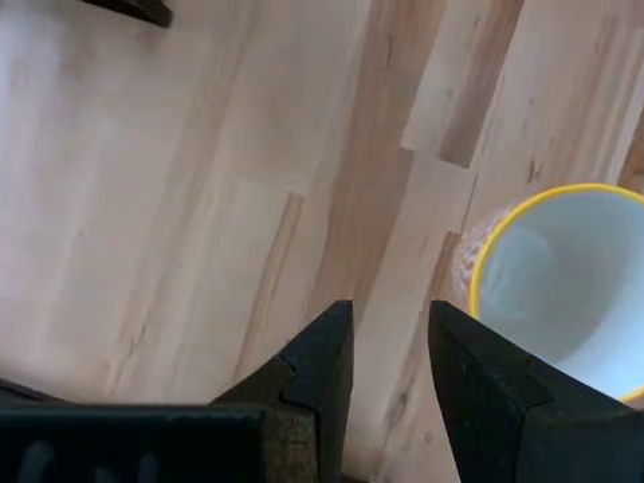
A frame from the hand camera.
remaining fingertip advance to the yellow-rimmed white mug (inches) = 5.7
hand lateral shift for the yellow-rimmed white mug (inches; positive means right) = +4.9
